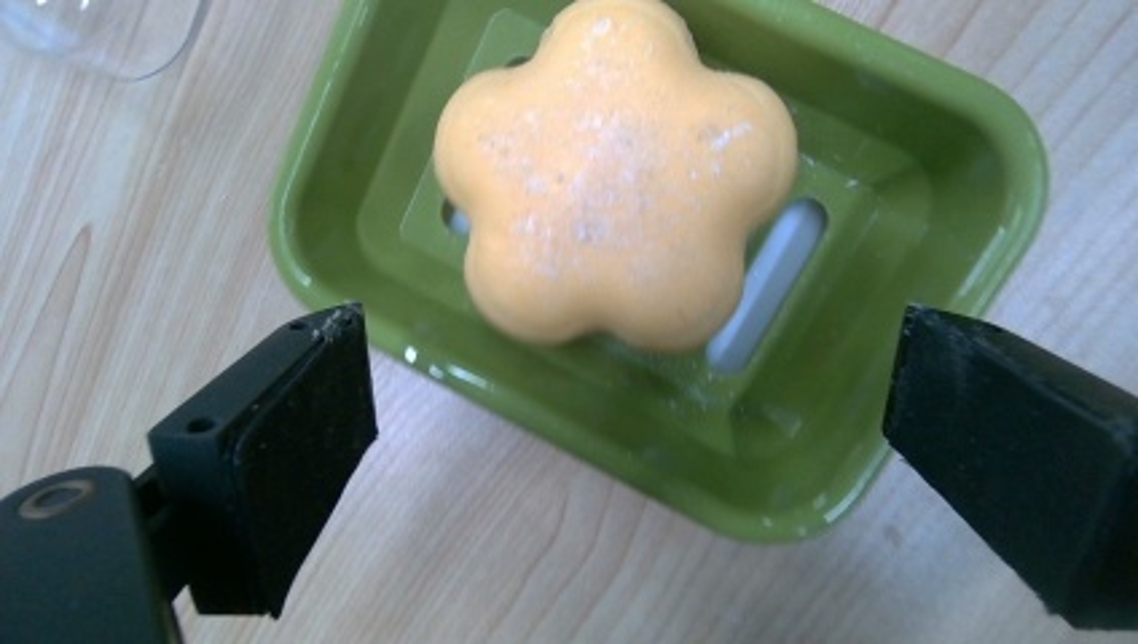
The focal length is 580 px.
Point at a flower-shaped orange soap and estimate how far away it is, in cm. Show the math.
Pixel: (618, 151)
Opposite edges: (474, 78), (739, 293)
Span in the image = √((739 − 474)² + (293 − 78)²) = 341 px
True span ≈ 5.8 cm
Distance from the camera = focal length × true span / span in the image = 580 × 5.8 / 341 = 9.9 cm
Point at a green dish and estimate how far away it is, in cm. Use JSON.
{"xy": [752, 449], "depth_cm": 12.3}
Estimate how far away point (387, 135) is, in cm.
12.6
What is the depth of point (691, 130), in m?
0.090
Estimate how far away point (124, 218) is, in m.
0.158
